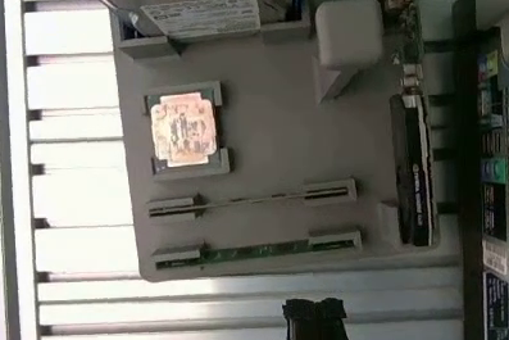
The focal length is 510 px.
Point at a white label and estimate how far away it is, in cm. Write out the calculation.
Pixel: (231, 14)
Opposite edges: (154, 22), (257, 12)
Apparent span = sqrt((257 - 154)^2 + (22 - 12)^2) = 103 px
True span ≈ 6.1 cm
Depth = focal length * true span / apparent span = 510 * 6.1 / 103 = 30.2 cm
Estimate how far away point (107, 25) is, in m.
0.367
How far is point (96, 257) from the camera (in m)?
0.372
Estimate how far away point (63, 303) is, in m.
0.373
